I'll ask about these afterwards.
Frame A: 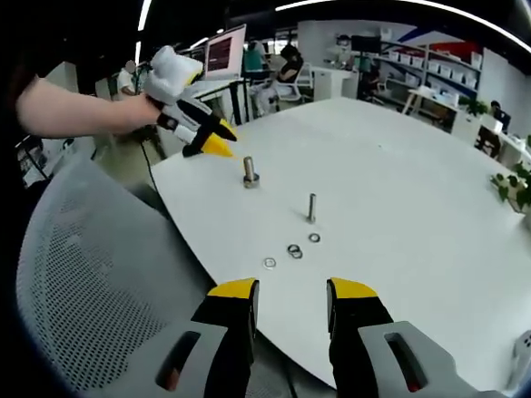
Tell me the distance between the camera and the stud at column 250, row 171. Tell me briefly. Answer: About 39.8 centimeters from the camera.
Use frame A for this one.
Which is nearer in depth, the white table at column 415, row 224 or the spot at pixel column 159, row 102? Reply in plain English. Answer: The spot at pixel column 159, row 102, by the look of it.
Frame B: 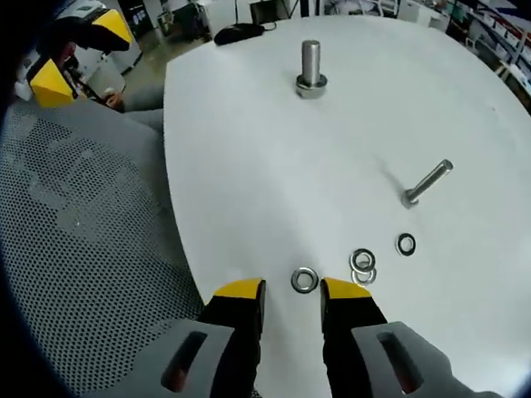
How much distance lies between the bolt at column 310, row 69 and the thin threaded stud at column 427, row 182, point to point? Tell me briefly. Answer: I get 15.5 centimeters.
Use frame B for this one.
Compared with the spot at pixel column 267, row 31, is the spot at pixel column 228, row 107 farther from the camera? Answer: No.
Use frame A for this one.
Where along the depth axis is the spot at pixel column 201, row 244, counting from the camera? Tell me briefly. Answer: About 31.9 centimeters from the camera.
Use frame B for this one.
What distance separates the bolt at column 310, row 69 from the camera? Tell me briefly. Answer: The bolt at column 310, row 69 sits about 16.3 centimeters away.
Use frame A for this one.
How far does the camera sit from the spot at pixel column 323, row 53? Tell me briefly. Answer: Somewhere near 411.7 centimeters.
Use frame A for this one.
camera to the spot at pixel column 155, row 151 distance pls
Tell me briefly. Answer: 267.2 centimeters.
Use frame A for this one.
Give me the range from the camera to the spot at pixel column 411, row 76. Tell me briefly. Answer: I'd estimate 308.0 centimeters.
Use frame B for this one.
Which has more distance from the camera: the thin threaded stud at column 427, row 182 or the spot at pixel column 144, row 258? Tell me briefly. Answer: The spot at pixel column 144, row 258.
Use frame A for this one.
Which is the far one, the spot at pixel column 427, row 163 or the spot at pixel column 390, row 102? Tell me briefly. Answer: The spot at pixel column 390, row 102 is deeper.
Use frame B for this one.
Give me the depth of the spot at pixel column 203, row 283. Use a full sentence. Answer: The camera is 13.9 centimeters from the spot at pixel column 203, row 283.
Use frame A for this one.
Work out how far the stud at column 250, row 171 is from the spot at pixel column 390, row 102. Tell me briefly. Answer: roughly 506.6 centimeters
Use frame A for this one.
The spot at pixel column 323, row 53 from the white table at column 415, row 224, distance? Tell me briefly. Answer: Estimated: 580.7 centimeters.
